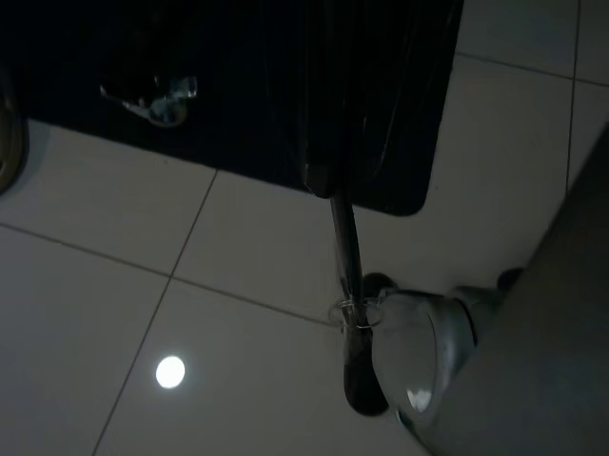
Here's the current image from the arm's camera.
Please report the distance between the lens and pixel 253,284.
=> Maybe 23.4 inches.
Please report the distance between the lens and pixel 427,414.
=> Maybe 9.1 inches.
Please report the distance between the lens and pixel 415,345.
=> Maybe 9.9 inches.
Please report the distance between the lens and pixel 130,396.
=> Maybe 21.9 inches.
Please report the distance between the lens and pixel 257,257.
=> Maybe 23.8 inches.
Please report the distance between the lens and pixel 284,260.
=> Maybe 23.7 inches.
Now find how far pixel 257,257 is from pixel 427,414.
=> About 16.1 inches, straight-line.
Judge whether pixel 213,314 lies more than 60 inches away from the camera. Write 1 for yes and 0 for no.
=> 0
